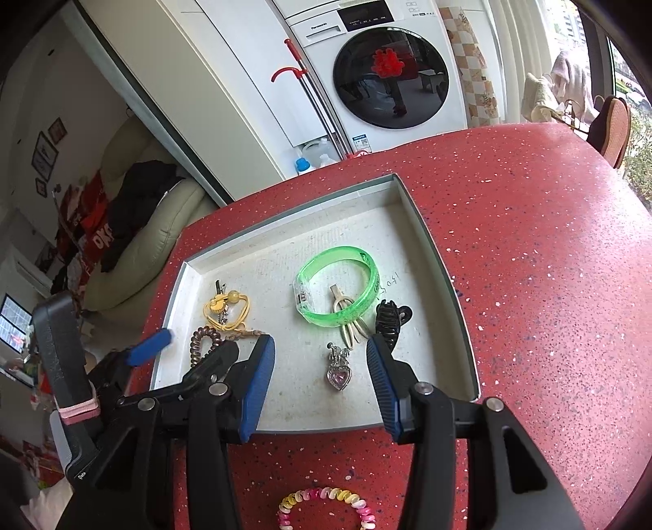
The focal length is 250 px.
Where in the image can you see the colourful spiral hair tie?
(326,508)

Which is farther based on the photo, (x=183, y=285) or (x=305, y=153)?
(x=305, y=153)

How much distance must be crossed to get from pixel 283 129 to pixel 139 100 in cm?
68.8

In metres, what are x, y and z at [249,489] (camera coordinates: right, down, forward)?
(-0.058, 0.173, 0.146)

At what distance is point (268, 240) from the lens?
0.944 ft

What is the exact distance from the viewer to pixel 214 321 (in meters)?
0.234

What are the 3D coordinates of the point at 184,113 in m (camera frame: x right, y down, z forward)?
(-0.487, -0.598, 0.664)

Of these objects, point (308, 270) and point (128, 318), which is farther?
point (128, 318)

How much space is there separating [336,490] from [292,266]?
8.22 inches

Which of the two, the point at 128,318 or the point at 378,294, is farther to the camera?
the point at 128,318

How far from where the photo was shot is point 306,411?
16.8 centimetres

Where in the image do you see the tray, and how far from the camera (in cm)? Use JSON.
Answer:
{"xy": [444, 277], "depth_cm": 15.1}

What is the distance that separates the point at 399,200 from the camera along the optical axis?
9.55 inches

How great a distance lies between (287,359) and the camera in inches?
7.83

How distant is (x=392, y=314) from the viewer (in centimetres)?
15.4

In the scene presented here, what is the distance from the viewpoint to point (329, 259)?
230mm

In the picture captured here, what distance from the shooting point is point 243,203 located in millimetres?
404

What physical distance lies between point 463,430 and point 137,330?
1.604 m

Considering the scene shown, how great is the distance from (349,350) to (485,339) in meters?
0.102
